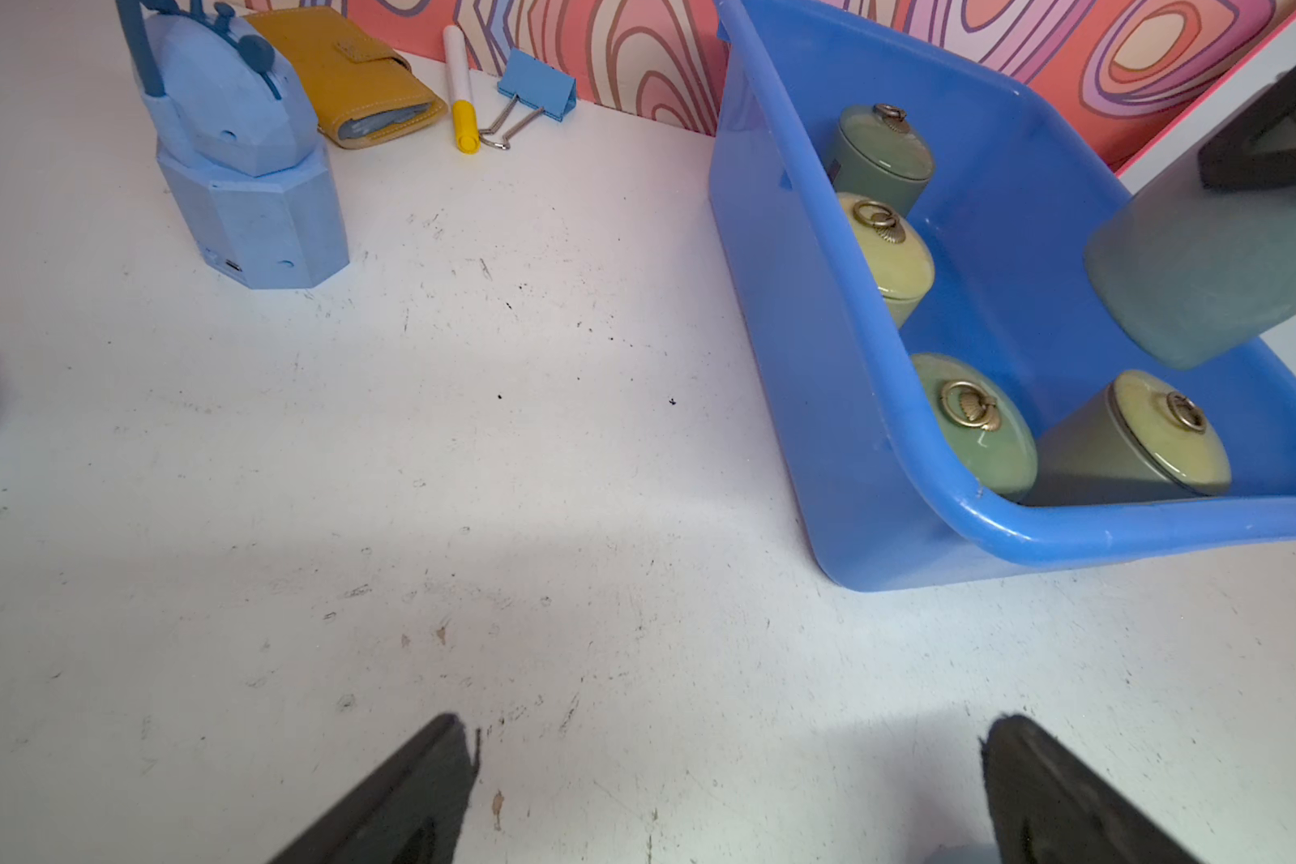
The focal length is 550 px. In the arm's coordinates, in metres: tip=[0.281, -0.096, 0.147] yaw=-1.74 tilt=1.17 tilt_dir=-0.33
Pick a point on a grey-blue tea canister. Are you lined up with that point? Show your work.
Grey-blue tea canister: at (1242, 262)
Spot straight below the gripper: (600, 826)
Error right in the picture ~ 0.208 m
Error up in the picture ~ 0.170 m
Picture right, in the arm's axes = (cos(yaw), sin(yaw)) = (cos(-1.74), sin(-1.74)) = (-0.168, -0.986)
Picture up, in the arm's axes = (-sin(yaw), cos(yaw)) = (0.986, -0.168)
Move = error right * picture right + error up * picture up = 0.208 * (-0.168, -0.986) + 0.170 * (0.986, -0.168) = (0.133, -0.234) m
Goal = tip + move = (0.281, -0.096) + (0.133, -0.234) = (0.414, -0.330) m
Distance to move = sqrt(0.133**2 + (-0.234)**2) = 0.269 m
Lined up (within 0.02 m)? 0.269 >= 0.02, so no
